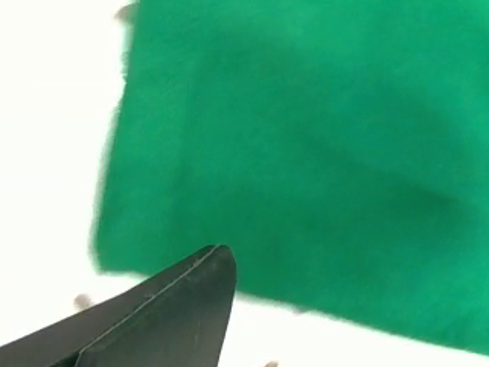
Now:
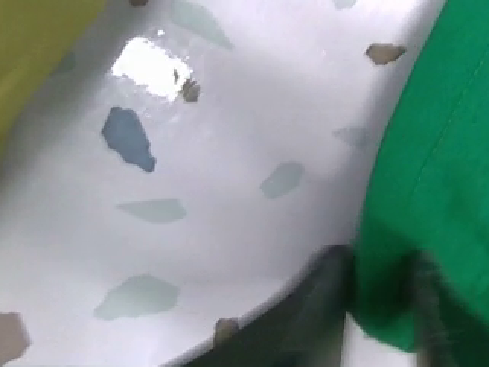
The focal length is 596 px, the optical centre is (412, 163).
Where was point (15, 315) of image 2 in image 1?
out of view
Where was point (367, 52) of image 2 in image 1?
[116, 18]
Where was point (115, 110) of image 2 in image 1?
out of view
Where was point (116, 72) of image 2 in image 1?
out of view
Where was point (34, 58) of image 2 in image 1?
out of view
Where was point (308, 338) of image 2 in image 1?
on the gripper
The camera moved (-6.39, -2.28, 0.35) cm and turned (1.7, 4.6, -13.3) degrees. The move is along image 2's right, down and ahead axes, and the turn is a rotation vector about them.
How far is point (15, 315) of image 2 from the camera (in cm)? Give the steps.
Same point in image 1: out of view, so can't triangulate
Estimated depth: about 14.2 cm
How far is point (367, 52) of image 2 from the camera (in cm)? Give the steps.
Same point in image 1: (116, 18)
Lens distortion: small
With the camera's turn undone = (116, 18) rotated by (-1.7, -4.6, 13.3) degrees = (99, -41)
Disparity in x = 99 - 367 = -268 px
Pixels from centre = 99 - 412 = -313 px
Depth = (focal length * move right - pixels from centre * move ahead) / disparity = (596 * (-6.39) - (-313) * 0.35) / (-268) = (-3808.44 - (-109.55)) / (-268) = -3698.89 / (-268) = 13.8 cm
